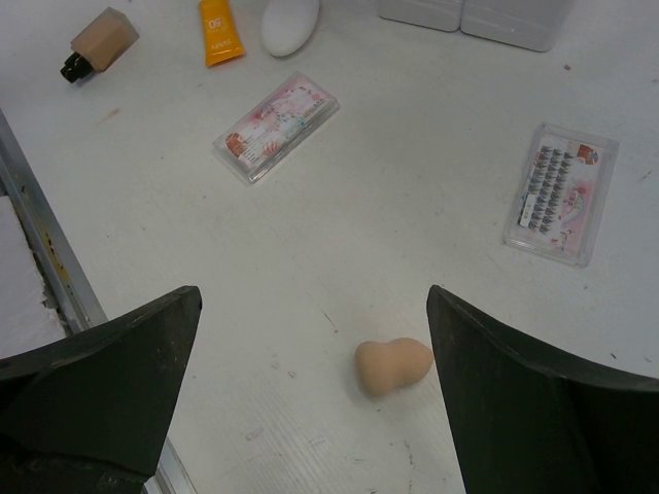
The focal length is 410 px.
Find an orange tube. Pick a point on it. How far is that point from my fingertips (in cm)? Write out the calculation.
Where the fingertips would meet: pixel (312, 298), depth ≈ 14.9 cm
Orange tube: pixel (222, 43), depth ≈ 44.6 cm
Ahead = object depth − fingertip depth = 44.6 − 14.9 = 29.7 cm
Right of the fingertips ≈ -11.3 cm
Down from the fingertips ≈ -25.0 cm
Straight-line distance = √(ahead² + right² + down²) = √(29.7² + (-11.3)² + (-25.0)²) = 40.4 cm
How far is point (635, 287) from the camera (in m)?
0.30
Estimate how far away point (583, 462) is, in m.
0.06
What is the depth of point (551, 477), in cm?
7.1
